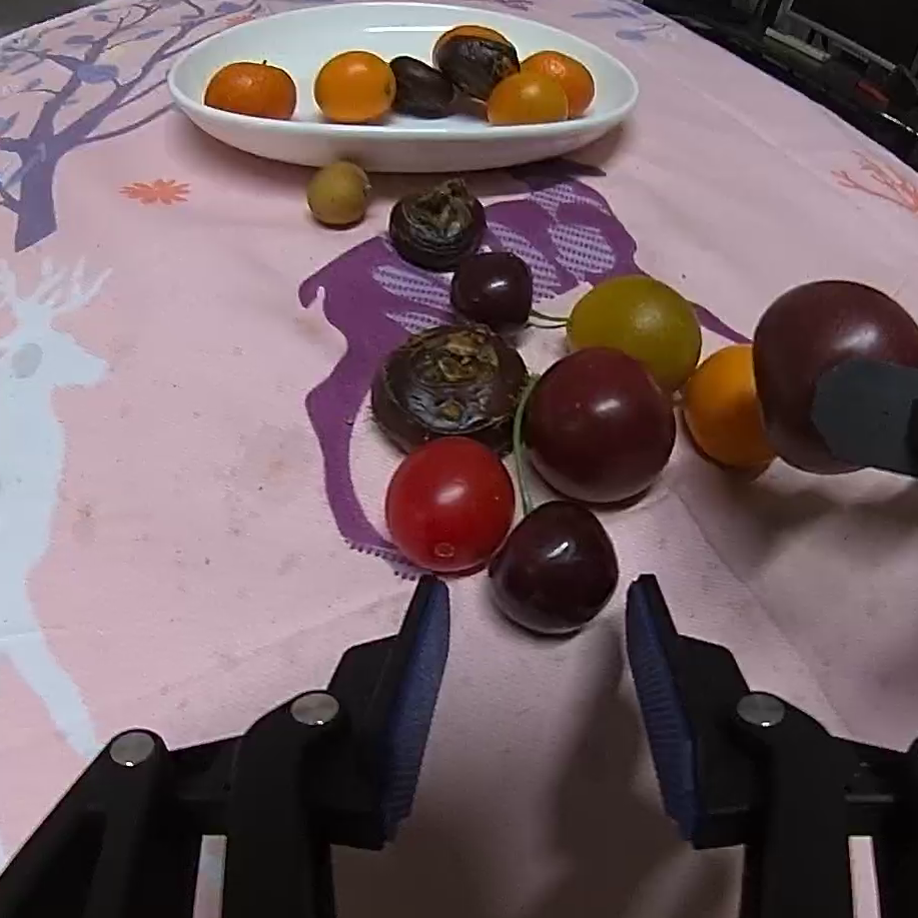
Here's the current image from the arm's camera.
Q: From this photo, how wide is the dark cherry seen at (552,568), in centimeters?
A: 2.7 centimeters
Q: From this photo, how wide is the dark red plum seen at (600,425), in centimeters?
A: 3.7 centimeters
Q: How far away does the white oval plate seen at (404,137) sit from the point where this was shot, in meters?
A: 0.205 meters
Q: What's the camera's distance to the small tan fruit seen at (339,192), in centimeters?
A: 20.6 centimeters
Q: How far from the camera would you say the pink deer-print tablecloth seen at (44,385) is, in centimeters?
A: 15.0 centimeters
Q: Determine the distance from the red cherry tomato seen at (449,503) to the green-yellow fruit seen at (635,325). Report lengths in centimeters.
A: 7.4 centimeters
